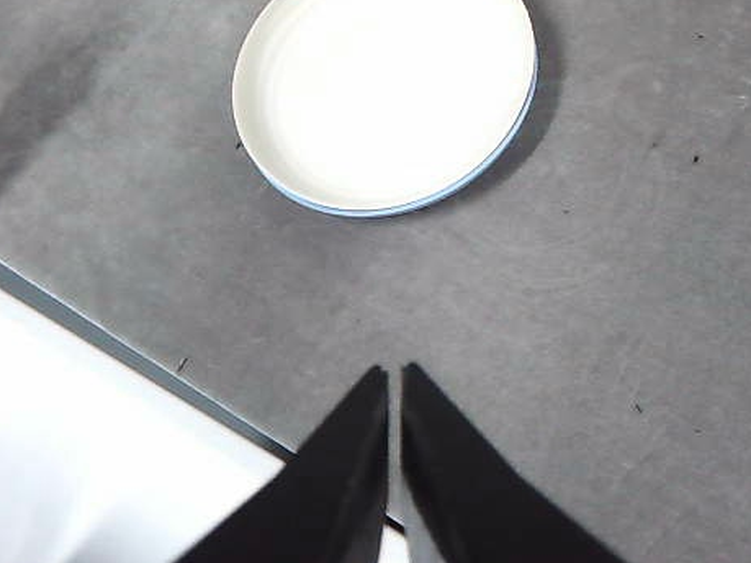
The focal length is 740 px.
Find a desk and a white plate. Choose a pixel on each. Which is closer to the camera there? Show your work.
Desk: pixel (673, 233), depth ≈ 41.1 cm
White plate: pixel (382, 71), depth ≈ 50.6 cm
Compare the depths: 41.1 < 50.6
Answer: desk
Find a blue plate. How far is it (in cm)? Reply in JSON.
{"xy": [509, 138], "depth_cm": 43.8}
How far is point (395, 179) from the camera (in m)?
0.463
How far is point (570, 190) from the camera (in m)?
0.439
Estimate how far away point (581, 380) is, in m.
0.390
